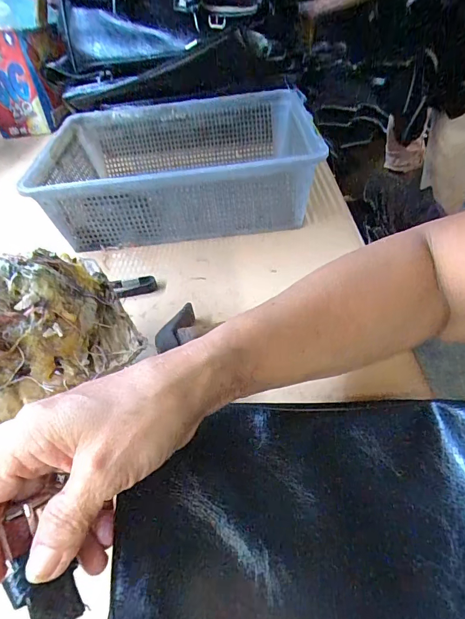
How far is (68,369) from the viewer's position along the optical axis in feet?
0.738

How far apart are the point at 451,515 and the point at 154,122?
0.533 m

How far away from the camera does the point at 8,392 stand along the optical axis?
216 mm

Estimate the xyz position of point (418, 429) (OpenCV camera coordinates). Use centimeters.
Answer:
(11.1, 7.2, 23.9)

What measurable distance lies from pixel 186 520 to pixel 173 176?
0.289 m

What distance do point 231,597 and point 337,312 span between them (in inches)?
6.17

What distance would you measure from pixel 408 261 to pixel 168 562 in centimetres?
22.1

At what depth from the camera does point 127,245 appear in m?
0.446

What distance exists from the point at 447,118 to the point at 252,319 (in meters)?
1.329

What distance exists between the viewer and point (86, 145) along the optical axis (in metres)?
0.549

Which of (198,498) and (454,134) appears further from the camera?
(454,134)

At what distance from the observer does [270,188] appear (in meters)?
0.402

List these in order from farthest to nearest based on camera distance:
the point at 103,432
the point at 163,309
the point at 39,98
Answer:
the point at 39,98
the point at 163,309
the point at 103,432

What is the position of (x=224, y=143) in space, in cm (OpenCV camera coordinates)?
(-1.2, -23.6, 56.7)

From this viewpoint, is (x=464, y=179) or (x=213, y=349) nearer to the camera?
(x=213, y=349)

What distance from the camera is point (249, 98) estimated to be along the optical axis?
1.750 feet

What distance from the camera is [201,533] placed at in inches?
8.28

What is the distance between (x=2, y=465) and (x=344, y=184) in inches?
73.47

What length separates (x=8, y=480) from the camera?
6.48 inches

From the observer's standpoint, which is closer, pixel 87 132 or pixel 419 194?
pixel 87 132

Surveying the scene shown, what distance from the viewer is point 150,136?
54.7cm

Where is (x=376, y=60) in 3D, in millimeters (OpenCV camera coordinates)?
(417, -725, 1159)

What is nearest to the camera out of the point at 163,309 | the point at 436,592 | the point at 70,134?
the point at 436,592
